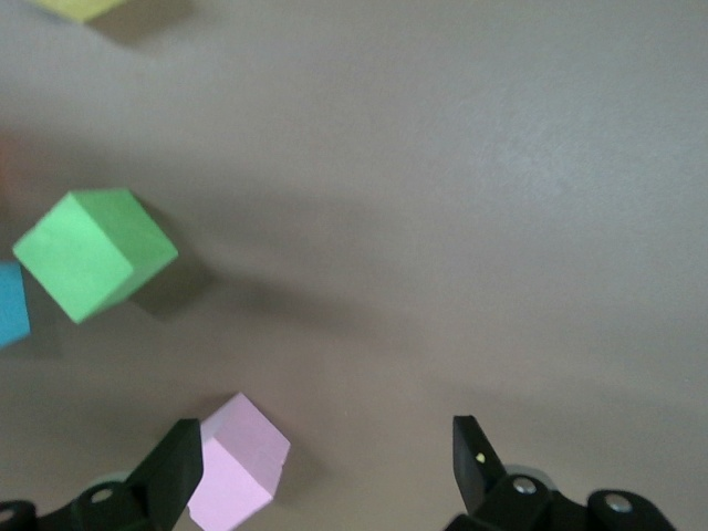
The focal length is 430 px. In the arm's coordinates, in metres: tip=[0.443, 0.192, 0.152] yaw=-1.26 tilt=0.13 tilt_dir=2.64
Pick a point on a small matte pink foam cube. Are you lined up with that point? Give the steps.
Small matte pink foam cube: at (245, 448)
Going straight down, the gripper lands at: (360, 304)
Offset right in the picture: about -0.078 m
Offset up in the picture: about -0.093 m
Picture right, in the arm's axes = (cos(yaw), sin(yaw)) = (cos(-1.26), sin(-1.26)) = (0.306, -0.952)
Picture up, in the arm's axes = (-sin(yaw), cos(yaw)) = (0.952, 0.306)
Move = offset right * picture right + offset up * picture up = -0.078 * (0.306, -0.952) + (-0.093) * (0.952, 0.306) = (-0.112, 0.046) m
New position = tip + move = (0.443, 0.192) + (-0.112, 0.046) = (0.331, 0.238) m
Length of the move = sqrt((-0.112)^2 + 0.046^2) = 0.121 m
Lined up (within 0.02 m)? 0.121 >= 0.02, so no
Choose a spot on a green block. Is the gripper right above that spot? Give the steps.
Green block: at (96, 248)
Going straight down, the gripper lands at: (360, 304)
Offset right in the picture: about -0.158 m
Offset up in the picture: about 0.052 m
Picture right, in the arm's axes = (cos(yaw), sin(yaw)) = (cos(-1.26), sin(-1.26)) = (0.306, -0.952)
Picture up, in the arm's axes = (-sin(yaw), cos(yaw)) = (0.952, 0.306)
Move = offset right * picture right + offset up * picture up = -0.158 * (0.306, -0.952) + 0.052 * (0.952, 0.306) = (0.001, 0.166) m
New position = tip + move = (0.443, 0.192) + (0.001, 0.166) = (0.444, 0.358) m
Length of the move = sqrt(0.001^2 + 0.166^2) = 0.166 m
Lined up (within 0.02 m)? 0.166 >= 0.02, so no
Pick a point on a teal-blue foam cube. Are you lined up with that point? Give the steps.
Teal-blue foam cube: at (13, 303)
Going straight down, the gripper lands at: (360, 304)
Offset right in the picture: about -0.267 m
Offset up in the picture: about 0.001 m
Picture right, in the arm's axes = (cos(yaw), sin(yaw)) = (cos(-1.26), sin(-1.26)) = (0.306, -0.952)
Picture up, in the arm's axes = (-sin(yaw), cos(yaw)) = (0.952, 0.306)
Move = offset right * picture right + offset up * picture up = -0.267 * (0.306, -0.952) + 0.001 * (0.952, 0.306) = (-0.081, 0.254) m
New position = tip + move = (0.443, 0.192) + (-0.081, 0.254) = (0.362, 0.446) m
Length of the move = sqrt((-0.081)^2 + 0.254^2) = 0.267 m
Lined up (within 0.02 m)? 0.267 >= 0.02, so no
